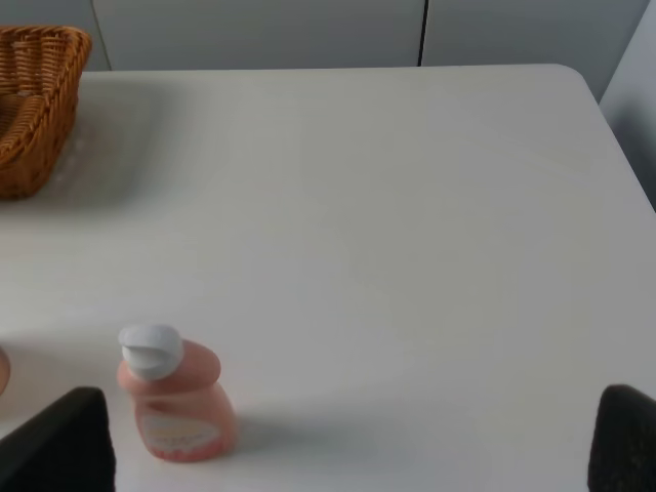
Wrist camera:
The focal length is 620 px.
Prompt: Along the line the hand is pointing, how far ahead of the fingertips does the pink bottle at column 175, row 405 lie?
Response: 0.173 metres

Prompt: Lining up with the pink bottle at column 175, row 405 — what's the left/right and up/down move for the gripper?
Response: Left: 0.078 metres, then down: 0.128 metres

